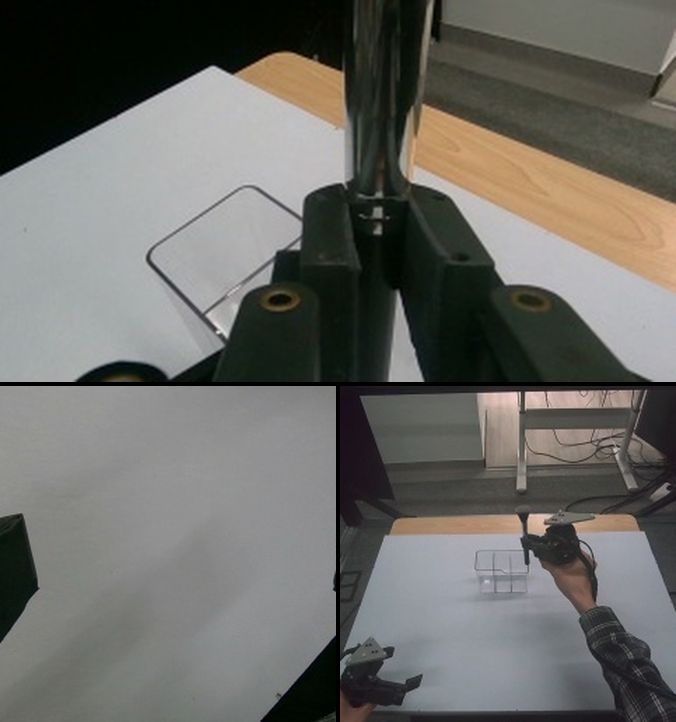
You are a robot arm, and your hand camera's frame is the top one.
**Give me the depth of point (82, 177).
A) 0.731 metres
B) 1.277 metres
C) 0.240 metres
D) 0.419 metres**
D) 0.419 metres

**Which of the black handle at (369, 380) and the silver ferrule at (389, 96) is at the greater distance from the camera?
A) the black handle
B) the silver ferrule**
A) the black handle

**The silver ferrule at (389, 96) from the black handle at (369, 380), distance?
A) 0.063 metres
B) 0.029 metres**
A) 0.063 metres

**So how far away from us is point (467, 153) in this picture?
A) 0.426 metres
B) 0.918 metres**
A) 0.426 metres

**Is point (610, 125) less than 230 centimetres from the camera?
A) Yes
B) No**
A) Yes

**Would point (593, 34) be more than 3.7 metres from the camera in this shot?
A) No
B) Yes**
A) No

